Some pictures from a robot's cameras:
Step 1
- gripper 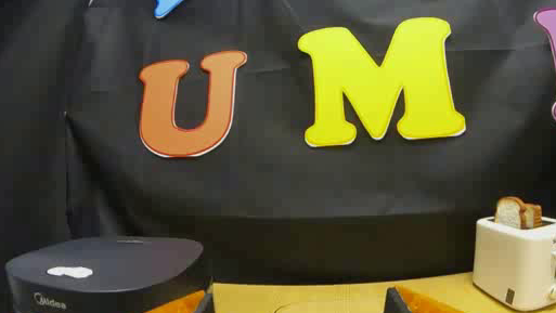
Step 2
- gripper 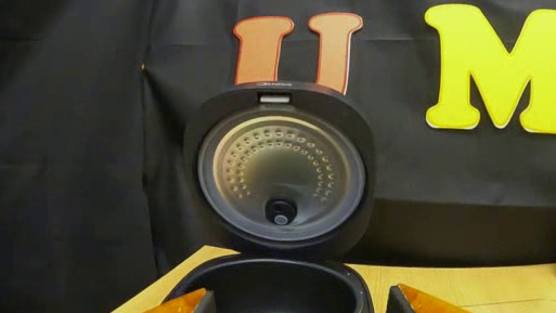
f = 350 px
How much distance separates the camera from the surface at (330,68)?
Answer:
68.7 centimeters
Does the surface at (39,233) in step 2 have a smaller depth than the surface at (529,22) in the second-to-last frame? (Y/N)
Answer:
N
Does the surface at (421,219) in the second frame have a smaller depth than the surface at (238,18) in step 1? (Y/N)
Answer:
Y
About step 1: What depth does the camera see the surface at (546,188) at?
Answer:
52.4 centimeters
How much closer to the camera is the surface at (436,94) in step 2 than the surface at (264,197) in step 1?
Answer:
10.5 centimeters
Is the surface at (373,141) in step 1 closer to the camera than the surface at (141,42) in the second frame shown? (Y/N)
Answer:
Y
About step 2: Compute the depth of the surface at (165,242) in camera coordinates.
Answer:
86.9 centimeters
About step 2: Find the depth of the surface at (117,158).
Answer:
80.0 centimeters
